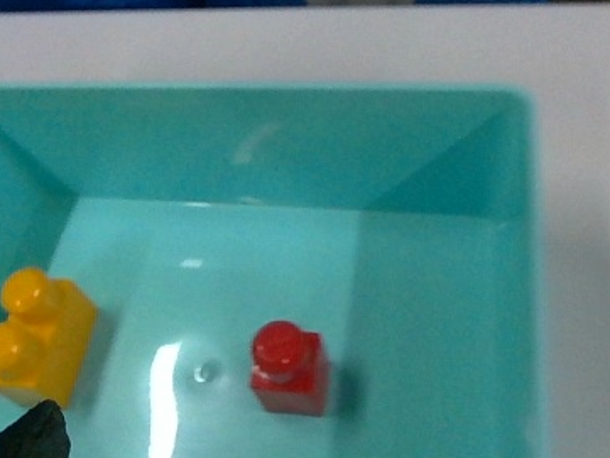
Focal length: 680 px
Q: Say the depth of the blue box at (450, 308).
1. 14 inches 2. 31 inches
A: 1
Q: Work out how far the red block at (291, 372) is from the point at (183, 286).
1. 3 inches 2. 7 inches 3. 4 inches 4. 10 inches
A: 3
Q: is the point at (507, 92) nearer to camera compared to the point at (70, 340)
1. No 2. Yes
A: 2
Q: What's the camera depth reading for the red block at (291, 372)?
1. 23 inches 2. 12 inches
A: 2
Q: Compute the depth of the point at (183, 286) in camera coordinates.
1. 52 inches 2. 28 inches 3. 15 inches 4. 8 inches
A: 3
Q: Looking at this photo, what's the depth of the point at (32, 250)?
1. 33 inches 2. 67 inches 3. 16 inches
A: 3
Q: Range to the point at (597, 291)?
1. 14 inches 2. 31 inches 3. 3 inches 4. 6 inches
A: 1
Q: How far is the point at (85, 340) from me, looking through this camera?
1. 15 inches 2. 7 inches 3. 4 inches 4. 2 inches
A: 1
